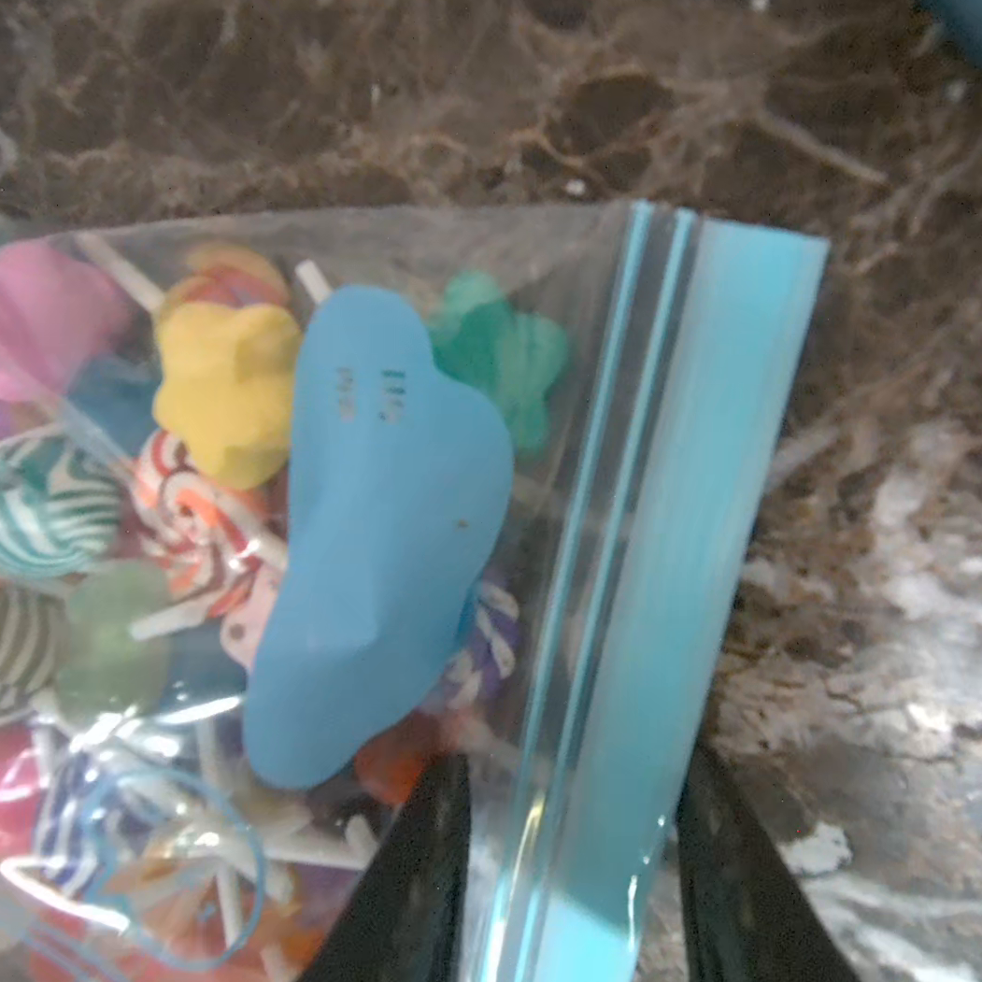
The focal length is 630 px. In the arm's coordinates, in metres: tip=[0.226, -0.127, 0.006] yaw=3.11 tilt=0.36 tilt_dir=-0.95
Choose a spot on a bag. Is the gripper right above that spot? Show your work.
Bag: pixel (88, 478)
Spot straight below the gripper: (569, 792)
Error right in the image ≈ -0.069 m
Error up in the image ≈ 0.046 m
Image right, in the arm's axes = (cos(yaw), sin(yaw)) = (cos(3.11), sin(3.11)) = (-1.000, 0.032)
Image up, in the arm's axes = (-sin(yaw), cos(yaw)) = (-0.032, -1.000)
Move = error right * image right + error up * image up = -0.069 * (-1.000, 0.032) + 0.046 * (-0.032, -1.000) = (0.068, -0.048) m
Target = tip + move = (0.226, -0.127) + (0.068, -0.048) = (0.294, -0.175) m
Length of the move = sqrt(0.068^2 + (-0.048)^2) = 0.083 m
Lined up (within 0.02 m)? 0.083 >= 0.02, so no
